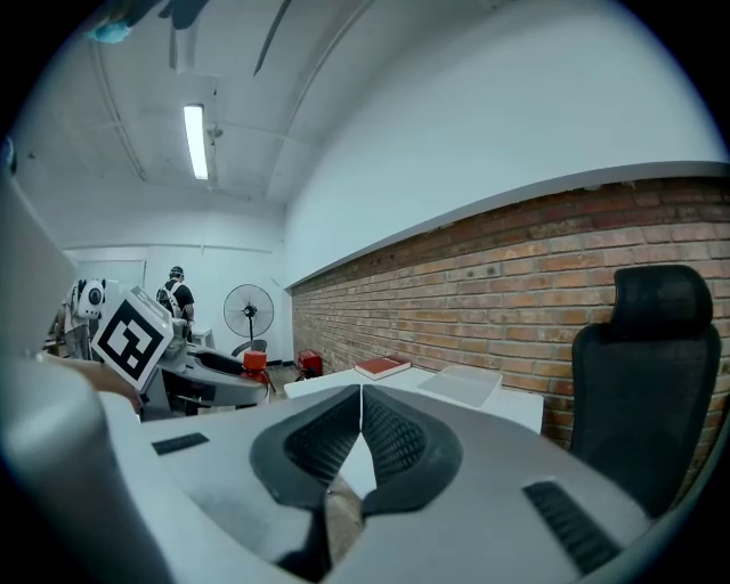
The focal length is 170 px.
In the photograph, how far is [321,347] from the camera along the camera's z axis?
5.846 feet

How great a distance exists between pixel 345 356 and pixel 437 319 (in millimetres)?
903

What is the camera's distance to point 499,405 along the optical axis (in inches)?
15.67

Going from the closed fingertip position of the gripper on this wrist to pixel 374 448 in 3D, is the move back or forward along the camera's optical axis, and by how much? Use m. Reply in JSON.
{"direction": "back", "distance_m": 0.022}

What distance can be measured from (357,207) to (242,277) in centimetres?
245.7

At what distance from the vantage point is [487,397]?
34.5cm

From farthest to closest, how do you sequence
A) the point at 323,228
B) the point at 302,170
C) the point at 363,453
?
the point at 302,170 → the point at 323,228 → the point at 363,453

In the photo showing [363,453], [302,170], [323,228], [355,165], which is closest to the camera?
[363,453]

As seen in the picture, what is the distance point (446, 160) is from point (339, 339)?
141.3 cm

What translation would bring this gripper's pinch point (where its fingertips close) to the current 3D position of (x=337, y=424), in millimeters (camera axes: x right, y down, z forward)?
(-9, 21, -24)

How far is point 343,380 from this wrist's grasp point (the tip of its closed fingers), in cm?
69.0

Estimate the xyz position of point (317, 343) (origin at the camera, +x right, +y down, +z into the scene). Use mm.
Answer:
(-540, 573, 1863)

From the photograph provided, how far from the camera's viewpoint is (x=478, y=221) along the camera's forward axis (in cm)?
59.4

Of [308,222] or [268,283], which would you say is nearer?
[308,222]

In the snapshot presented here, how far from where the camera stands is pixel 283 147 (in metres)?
1.652

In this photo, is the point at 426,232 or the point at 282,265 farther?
the point at 282,265

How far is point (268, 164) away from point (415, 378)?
121.05 inches

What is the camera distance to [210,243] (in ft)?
7.246

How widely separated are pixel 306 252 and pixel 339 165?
94.3 cm

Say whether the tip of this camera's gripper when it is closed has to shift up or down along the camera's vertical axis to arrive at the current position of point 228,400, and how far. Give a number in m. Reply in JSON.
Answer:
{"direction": "down", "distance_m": 0.062}

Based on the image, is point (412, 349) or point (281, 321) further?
point (281, 321)

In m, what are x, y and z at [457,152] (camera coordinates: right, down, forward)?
(0.355, -0.542, 0.504)

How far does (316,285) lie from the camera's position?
6.294 feet

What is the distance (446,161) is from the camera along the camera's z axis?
1.801 feet

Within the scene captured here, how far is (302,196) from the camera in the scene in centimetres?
206.8

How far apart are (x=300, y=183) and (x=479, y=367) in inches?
116.99

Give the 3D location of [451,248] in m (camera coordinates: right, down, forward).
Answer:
(0.376, -0.198, 0.698)
